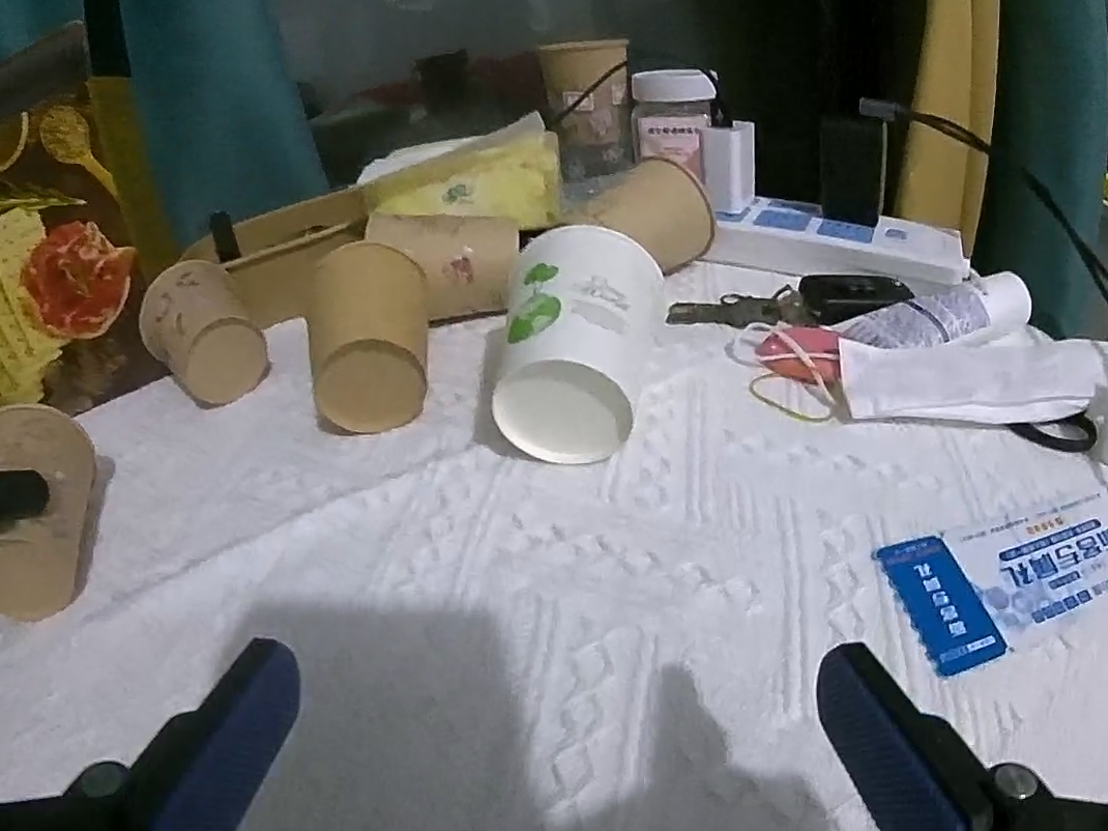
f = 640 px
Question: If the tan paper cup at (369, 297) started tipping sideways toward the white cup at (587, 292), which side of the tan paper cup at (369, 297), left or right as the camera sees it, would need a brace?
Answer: right

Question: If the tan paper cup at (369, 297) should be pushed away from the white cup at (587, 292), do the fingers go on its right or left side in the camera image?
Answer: right

